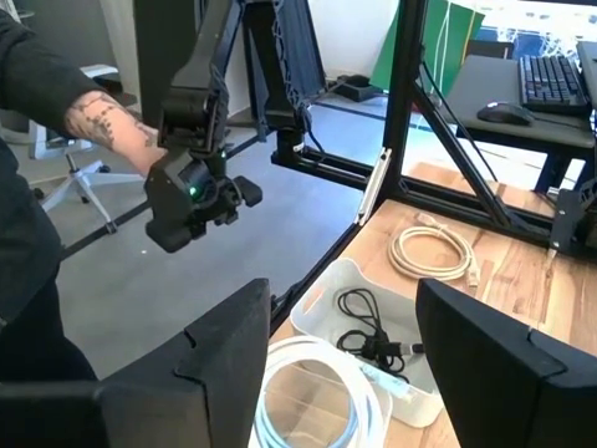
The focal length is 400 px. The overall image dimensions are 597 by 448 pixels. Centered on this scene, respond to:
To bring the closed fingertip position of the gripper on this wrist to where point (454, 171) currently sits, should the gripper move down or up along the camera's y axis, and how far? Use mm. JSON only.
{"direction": "up", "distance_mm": 135}

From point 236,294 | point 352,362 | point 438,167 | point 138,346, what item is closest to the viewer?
point 236,294

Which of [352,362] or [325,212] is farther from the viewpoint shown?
[325,212]

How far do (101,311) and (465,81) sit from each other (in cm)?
161.2

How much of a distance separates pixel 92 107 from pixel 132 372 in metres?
0.51

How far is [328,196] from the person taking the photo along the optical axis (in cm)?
239.2

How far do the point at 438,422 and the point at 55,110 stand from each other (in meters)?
0.58

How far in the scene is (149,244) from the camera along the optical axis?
2.02 metres

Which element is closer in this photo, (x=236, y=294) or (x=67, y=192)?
(x=236, y=294)

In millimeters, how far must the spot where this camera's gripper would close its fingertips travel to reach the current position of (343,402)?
402

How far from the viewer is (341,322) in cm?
56.0

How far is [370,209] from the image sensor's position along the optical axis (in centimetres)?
76.6

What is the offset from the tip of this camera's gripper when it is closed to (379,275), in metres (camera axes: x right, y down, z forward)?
(0.118, 0.064, 0.535)

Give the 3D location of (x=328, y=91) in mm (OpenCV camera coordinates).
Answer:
(274, -1173, 3557)

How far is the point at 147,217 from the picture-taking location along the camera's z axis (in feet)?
7.24

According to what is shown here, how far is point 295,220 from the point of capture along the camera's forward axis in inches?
85.85

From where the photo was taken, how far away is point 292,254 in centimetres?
196.2

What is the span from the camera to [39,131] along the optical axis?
5.553ft

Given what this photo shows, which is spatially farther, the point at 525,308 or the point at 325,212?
the point at 325,212

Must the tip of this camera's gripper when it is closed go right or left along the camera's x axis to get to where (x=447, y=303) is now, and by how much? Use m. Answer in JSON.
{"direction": "right", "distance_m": 0.018}

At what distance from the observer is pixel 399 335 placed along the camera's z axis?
54.3 cm

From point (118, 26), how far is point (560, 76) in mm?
2997

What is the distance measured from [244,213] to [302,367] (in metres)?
1.83

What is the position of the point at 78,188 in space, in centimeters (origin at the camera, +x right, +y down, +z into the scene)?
(-116.7, -18.9, 216.9)

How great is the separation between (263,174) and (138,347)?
4.462ft

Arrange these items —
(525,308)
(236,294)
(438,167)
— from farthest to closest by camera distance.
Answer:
1. (438,167)
2. (525,308)
3. (236,294)

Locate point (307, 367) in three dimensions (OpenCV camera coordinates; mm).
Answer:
(11, 156, 437)
